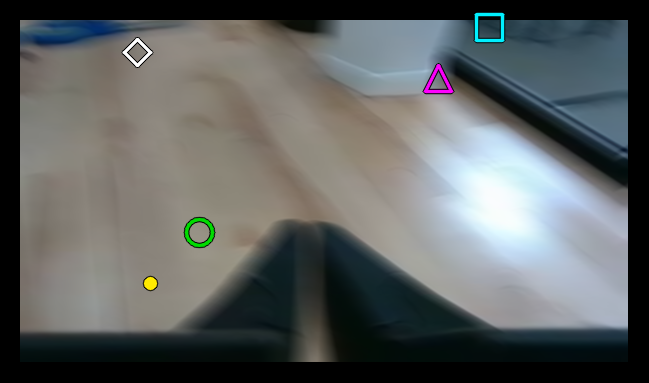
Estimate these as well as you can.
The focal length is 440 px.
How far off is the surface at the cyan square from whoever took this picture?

2865mm

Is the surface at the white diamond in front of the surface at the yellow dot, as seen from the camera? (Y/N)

N

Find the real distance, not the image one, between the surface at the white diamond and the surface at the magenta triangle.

316mm

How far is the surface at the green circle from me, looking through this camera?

260mm

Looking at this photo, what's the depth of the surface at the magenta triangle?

429mm

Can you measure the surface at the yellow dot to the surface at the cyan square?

3076mm

